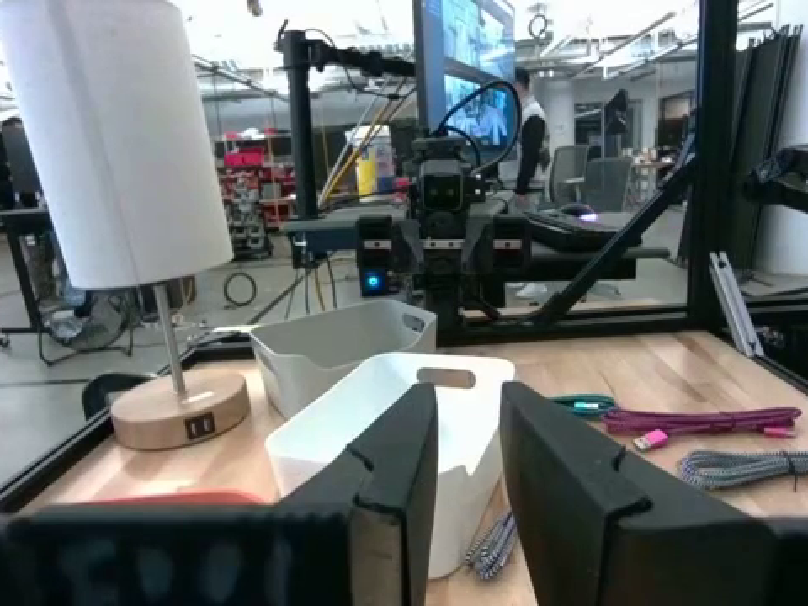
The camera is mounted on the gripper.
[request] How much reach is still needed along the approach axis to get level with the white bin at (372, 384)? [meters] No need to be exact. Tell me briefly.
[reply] Roughly 0.33 m ahead of the tips.
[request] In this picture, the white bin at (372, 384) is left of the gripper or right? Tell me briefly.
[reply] Left, judging by the image.
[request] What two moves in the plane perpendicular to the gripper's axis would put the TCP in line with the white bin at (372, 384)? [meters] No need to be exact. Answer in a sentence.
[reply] Move 0.05 m to the left and 0.17 m down.
